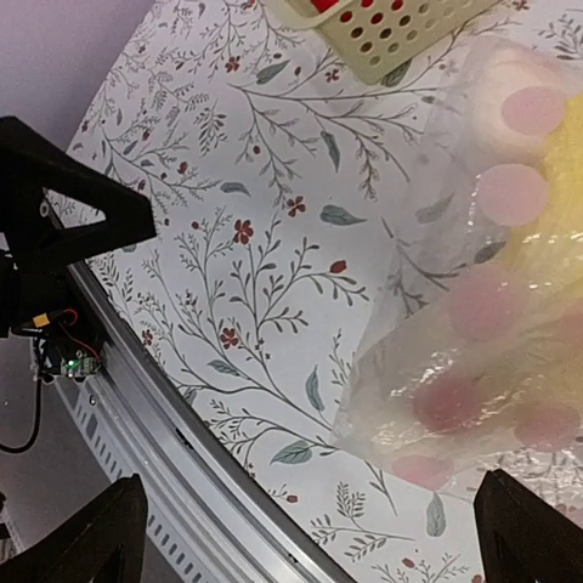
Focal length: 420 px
The along-axis distance from the fingertips to the lattice basket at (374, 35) works out to 19.3 cm.
In the gripper's frame, the lattice basket sits relative to its pointing line, up or down, at 13.3 cm up.
Relative to the gripper, the lattice basket is on the right.
